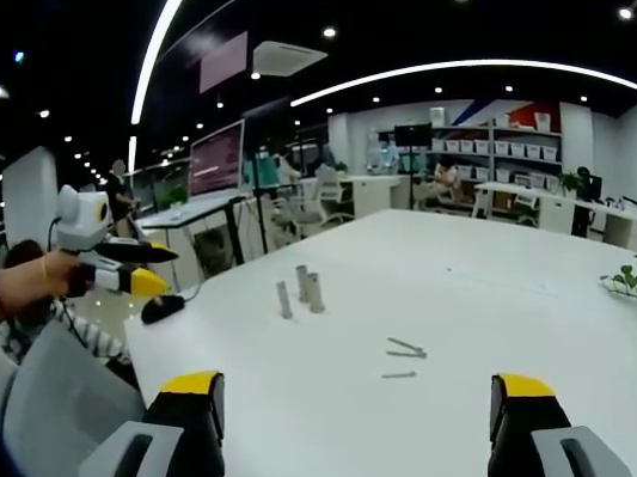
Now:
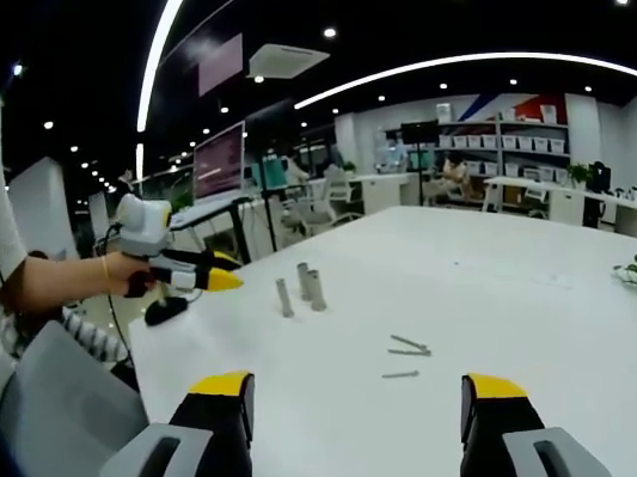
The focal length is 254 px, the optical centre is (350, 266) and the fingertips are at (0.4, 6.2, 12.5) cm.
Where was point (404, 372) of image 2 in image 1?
[401, 373]
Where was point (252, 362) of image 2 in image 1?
[248, 362]
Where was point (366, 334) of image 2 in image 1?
[363, 336]
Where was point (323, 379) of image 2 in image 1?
[324, 379]
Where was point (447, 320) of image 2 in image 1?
[441, 324]
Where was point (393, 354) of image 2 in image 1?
[391, 355]
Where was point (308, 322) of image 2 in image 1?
[307, 323]
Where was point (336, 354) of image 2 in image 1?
[336, 355]
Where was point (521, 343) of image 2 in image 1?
[512, 347]
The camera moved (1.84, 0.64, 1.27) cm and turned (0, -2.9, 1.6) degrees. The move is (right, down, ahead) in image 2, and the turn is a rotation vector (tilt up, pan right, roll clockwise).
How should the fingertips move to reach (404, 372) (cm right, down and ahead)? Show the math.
In image 1: (401, 373)
Lens distortion: small
Corrected for the turn = (401, 373) rotated by (0, 2.9, -1.6) degrees = (418, 373)
Parallax in x = 418 - 404 = 14 px
Pixels from centre = 418 - 350 = 68 px
Depth = (focal length × move right - pixels from centre × move ahead) / parallax = (254 × 1.84 - 68 × 1.27) / 14 = (467.36 - 86.36) / 14 = 381 / 14 = 27.2 cm
Right of the camera ≈ 6.3 cm
Down from the camera ≈ 12.4 cm
Offset = (right, down, depth) - fingertips = (6.3, 12.4, 27.2) - (0.4, 6.2, 12.5) = (5.9, 6.2, 14.7) cm
Is that point where the fingertips would close? no
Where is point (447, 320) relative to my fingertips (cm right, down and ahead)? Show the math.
In image 1: (441, 324)
Lens distortion: small
Corrected for the turn = (441, 324) rotated by (0, 2.9, -1.6) degrees = (457, 322)
Parallax in x = 457 - 447 = 10 px
Pixels from centre = 457 - 350 = 107 px
Depth = (focal length × move right - pixels from centre × move ahead) / parallax = (254 × 1.84 - 107 × 1.27) / 10 = (467.36 - 135.89) / 10 = 331.47 / 10 = 33.1 cm
Right of the camera ≈ 13.6 cm
Down from the camera ≈ 7.7 cm
Offset = (right, down, depth) - fingertips = (13.6, 7.7, 33.1) - (0.4, 6.2, 12.5) = (13.2, 1.5, 20.6) cm
Is that point where the fingertips would close? no
